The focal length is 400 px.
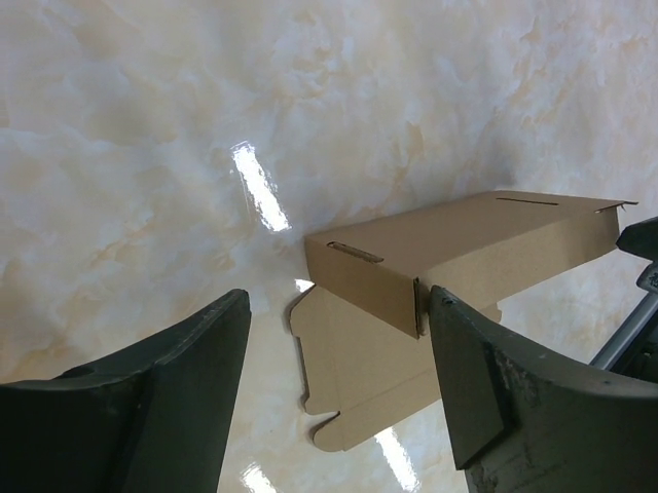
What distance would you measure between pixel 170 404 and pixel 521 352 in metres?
0.075

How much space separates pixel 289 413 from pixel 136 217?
130mm

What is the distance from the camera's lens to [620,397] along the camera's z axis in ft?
0.156

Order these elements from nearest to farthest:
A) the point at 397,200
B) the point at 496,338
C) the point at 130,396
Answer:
the point at 130,396
the point at 496,338
the point at 397,200

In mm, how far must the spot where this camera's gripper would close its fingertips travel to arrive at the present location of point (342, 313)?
83

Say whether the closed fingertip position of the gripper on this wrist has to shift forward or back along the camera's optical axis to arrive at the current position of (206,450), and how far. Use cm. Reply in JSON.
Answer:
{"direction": "back", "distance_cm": 4.5}

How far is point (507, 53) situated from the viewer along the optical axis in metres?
0.279

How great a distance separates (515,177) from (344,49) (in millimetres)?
163

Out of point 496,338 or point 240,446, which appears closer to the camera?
point 496,338

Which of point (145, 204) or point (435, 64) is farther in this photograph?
point (435, 64)

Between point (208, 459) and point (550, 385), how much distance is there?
0.087 metres

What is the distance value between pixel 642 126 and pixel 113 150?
45.9cm

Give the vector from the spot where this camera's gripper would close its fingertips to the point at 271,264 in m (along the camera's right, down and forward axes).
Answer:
(-0.033, -0.010, 0.056)

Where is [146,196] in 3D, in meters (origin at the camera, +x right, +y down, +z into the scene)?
(-0.081, -0.022, 0.172)

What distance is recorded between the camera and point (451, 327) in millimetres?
119

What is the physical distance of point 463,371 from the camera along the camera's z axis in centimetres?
10.7

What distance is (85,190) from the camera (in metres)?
0.160

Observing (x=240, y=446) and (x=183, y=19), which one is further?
(x=240, y=446)

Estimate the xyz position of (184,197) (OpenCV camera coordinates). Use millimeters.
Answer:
(-67, -22, 180)

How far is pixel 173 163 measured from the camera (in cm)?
17.6

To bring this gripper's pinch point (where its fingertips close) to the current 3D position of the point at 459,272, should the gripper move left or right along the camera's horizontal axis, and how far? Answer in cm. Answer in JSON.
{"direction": "right", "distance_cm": 4.8}

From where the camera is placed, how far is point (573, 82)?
1.059 ft

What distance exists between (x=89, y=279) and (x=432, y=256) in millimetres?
141

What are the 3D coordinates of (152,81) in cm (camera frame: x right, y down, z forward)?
(-7.7, -7.0, 16.8)

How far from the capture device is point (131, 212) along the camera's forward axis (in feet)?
0.555

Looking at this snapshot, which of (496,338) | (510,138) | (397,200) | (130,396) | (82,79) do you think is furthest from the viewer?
(510,138)

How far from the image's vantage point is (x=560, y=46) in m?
0.309
